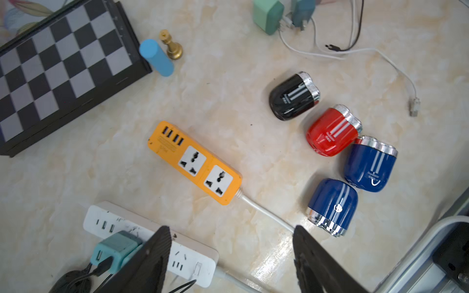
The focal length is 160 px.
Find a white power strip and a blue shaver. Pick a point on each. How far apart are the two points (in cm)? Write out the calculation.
White power strip: pixel (193, 261), depth ≈ 24.4 cm
Blue shaver: pixel (372, 159), depth ≈ 22.7 cm
Gap across the image ≈ 29.0 cm
Depth gap = 24.4 - 22.7 = 1.7 cm
Distance = sqrt(gap across the image^2 + depth gap^2) = sqrt(29.0^2 + 1.7^2) = 29.0 cm
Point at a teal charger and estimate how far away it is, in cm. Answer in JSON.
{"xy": [121, 243], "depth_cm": 22.5}
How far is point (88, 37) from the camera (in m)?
0.28
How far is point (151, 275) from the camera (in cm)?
7.5
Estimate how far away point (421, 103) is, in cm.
26.0
